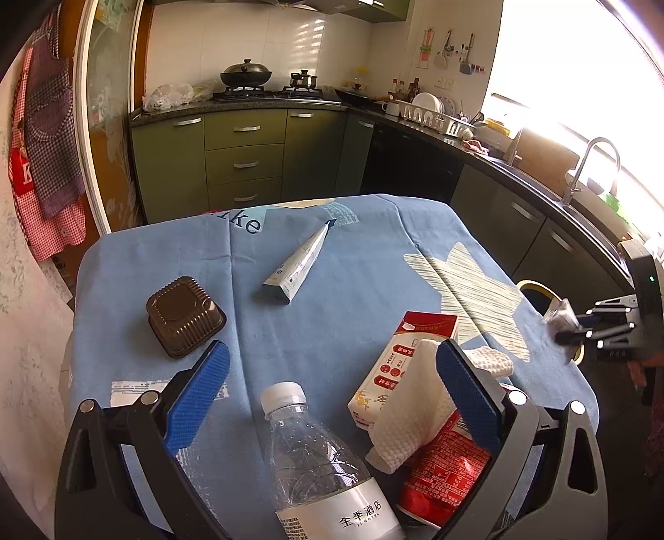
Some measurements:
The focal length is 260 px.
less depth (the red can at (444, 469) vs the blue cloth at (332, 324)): the red can
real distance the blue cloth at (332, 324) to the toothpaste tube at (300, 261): 0.076 m
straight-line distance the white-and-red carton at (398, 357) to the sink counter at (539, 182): 1.353 m
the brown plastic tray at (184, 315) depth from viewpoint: 0.194 m
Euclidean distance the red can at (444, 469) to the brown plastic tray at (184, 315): 0.228 m
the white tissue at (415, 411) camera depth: 0.135 m
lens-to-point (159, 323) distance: 0.184 m
